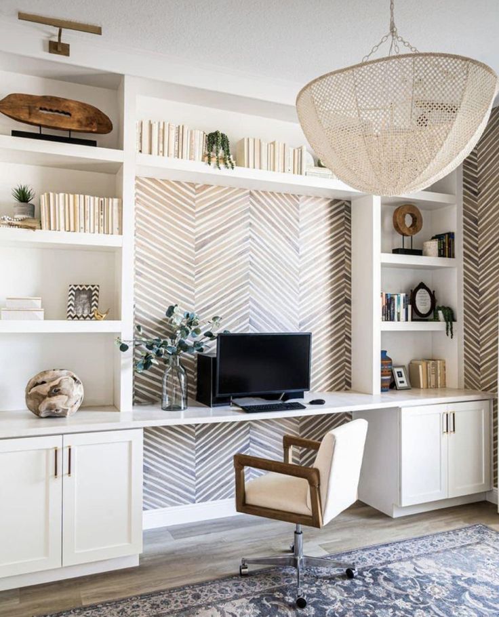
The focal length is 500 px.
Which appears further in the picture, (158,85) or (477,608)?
(158,85)

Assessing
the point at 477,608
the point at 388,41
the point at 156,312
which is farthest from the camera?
the point at 156,312

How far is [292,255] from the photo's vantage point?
3797mm

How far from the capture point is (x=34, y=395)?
8.90ft

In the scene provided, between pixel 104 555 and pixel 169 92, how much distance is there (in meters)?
2.78

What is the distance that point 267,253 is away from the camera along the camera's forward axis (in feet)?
12.2

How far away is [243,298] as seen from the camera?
363 centimetres

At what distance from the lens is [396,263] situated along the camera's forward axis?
3840mm

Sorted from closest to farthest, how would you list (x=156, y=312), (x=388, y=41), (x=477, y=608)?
(x=477, y=608) < (x=388, y=41) < (x=156, y=312)

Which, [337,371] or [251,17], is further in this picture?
[337,371]

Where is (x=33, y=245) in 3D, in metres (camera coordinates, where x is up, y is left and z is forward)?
(0.37, 1.27, 2.92)

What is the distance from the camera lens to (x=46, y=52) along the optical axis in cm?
278

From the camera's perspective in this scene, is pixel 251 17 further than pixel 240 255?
No

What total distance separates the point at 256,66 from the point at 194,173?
30.2 inches

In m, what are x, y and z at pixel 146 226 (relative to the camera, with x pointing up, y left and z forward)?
(0.55, 0.69, 3.34)

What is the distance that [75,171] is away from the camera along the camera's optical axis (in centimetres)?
314

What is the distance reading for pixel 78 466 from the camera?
2.60 m

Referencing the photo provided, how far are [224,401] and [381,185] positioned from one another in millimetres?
1884

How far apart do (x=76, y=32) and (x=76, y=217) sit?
1.00m

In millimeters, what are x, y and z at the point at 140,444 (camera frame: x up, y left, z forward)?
(-743, 594, 2719)

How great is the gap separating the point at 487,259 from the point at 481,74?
2.61 meters

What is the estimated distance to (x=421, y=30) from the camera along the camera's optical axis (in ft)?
8.92

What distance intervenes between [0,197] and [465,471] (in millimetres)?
3652
